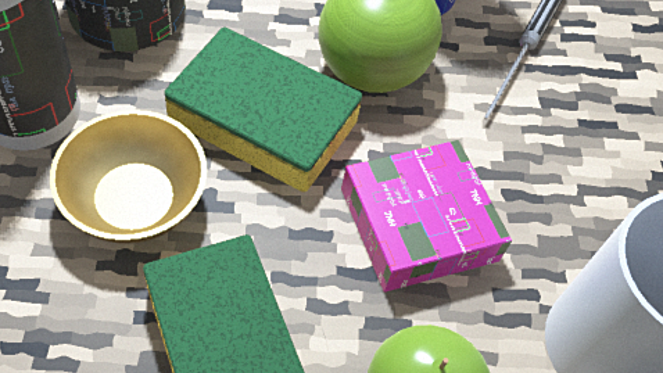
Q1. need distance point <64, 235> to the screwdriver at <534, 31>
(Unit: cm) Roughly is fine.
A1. around 37 centimeters

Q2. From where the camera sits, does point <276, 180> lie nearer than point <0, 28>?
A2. nope

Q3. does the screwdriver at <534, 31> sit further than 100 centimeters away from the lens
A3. nope

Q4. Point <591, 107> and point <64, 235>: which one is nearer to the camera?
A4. point <64, 235>

